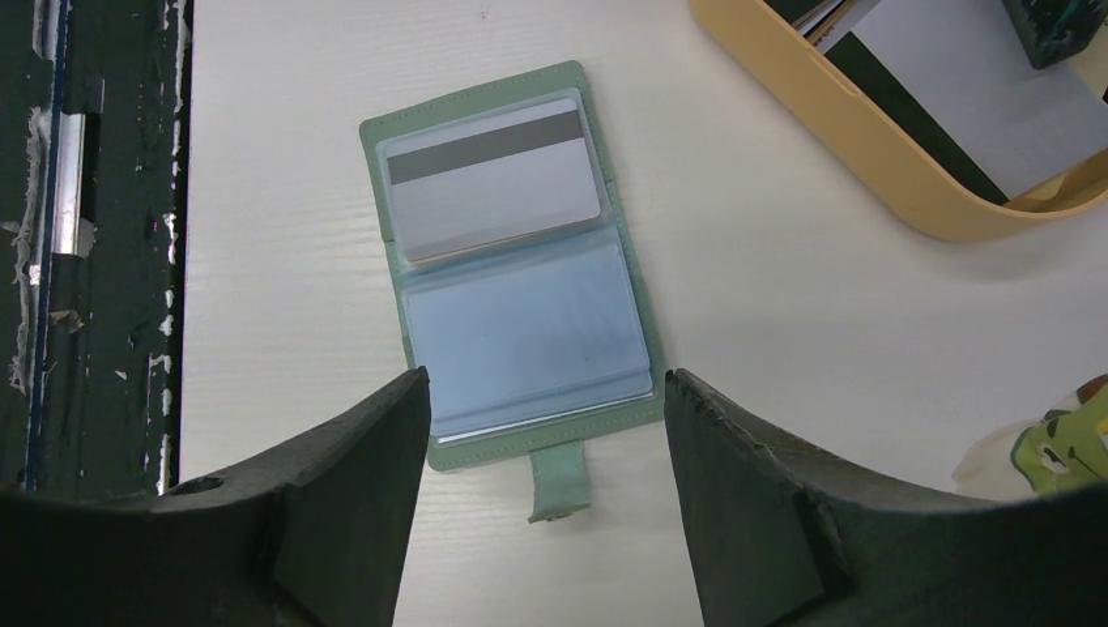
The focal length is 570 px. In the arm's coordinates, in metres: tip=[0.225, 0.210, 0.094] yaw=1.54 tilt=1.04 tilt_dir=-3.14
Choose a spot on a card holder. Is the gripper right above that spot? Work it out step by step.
Card holder: pixel (528, 327)
Going straight down, the gripper lands at: (557, 387)
Offset right in the picture ~ -0.012 m
Offset up in the picture ~ 0.024 m
Picture right, in the arm's axes = (cos(yaw), sin(yaw)) = (cos(1.54), sin(1.54)) = (0.031, 1.000)
Picture up, in the arm's axes = (-sin(yaw), cos(yaw)) = (-1.000, 0.031)
Move = offset right * picture right + offset up * picture up = -0.012 * (0.031, 1.000) + 0.024 * (-1.000, 0.031) = (-0.024, -0.011) m
Goal = tip + move = (0.225, 0.210) + (-0.024, -0.011) = (0.201, 0.199) m
Length of the move = sqrt((-0.024)**2 + (-0.011)**2) = 0.026 m
Lined up (within 0.02 m)? 0.026 >= 0.02, so no
